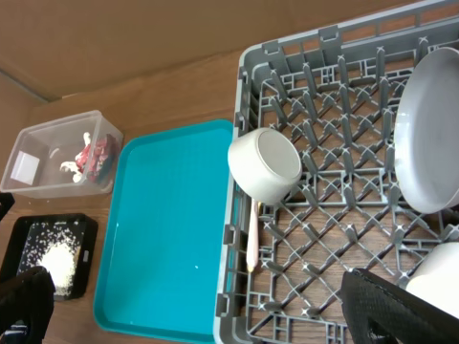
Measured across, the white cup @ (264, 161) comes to 10 cm.
